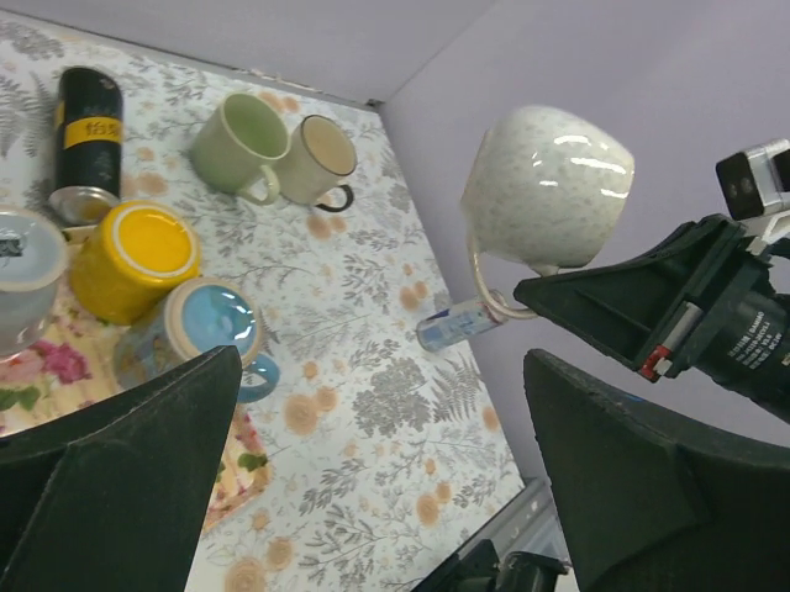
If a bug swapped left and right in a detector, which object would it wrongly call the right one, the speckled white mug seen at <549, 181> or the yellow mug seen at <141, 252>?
the yellow mug
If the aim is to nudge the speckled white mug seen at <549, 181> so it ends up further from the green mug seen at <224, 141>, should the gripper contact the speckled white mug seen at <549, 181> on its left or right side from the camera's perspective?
left
